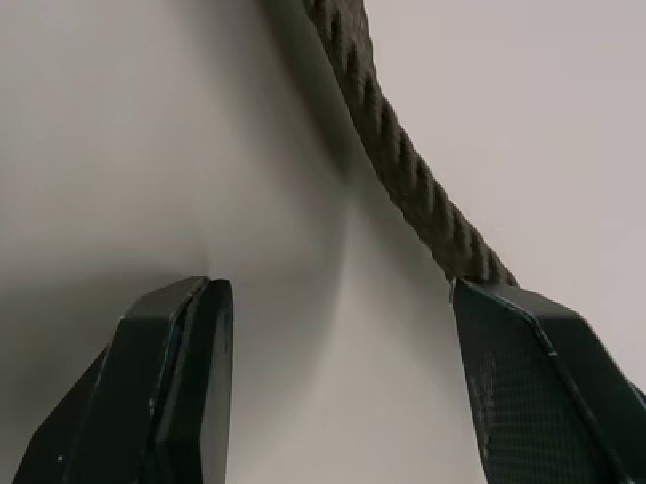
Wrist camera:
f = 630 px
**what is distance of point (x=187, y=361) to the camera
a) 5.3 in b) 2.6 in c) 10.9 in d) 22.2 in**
b) 2.6 in

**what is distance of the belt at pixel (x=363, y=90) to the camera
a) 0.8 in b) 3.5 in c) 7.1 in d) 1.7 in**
b) 3.5 in

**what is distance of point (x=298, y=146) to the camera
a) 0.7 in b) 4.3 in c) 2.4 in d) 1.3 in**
b) 4.3 in

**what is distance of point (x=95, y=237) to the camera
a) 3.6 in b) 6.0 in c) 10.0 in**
a) 3.6 in

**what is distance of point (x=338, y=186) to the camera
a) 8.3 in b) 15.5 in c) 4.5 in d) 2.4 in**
c) 4.5 in

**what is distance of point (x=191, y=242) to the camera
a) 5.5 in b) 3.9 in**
b) 3.9 in

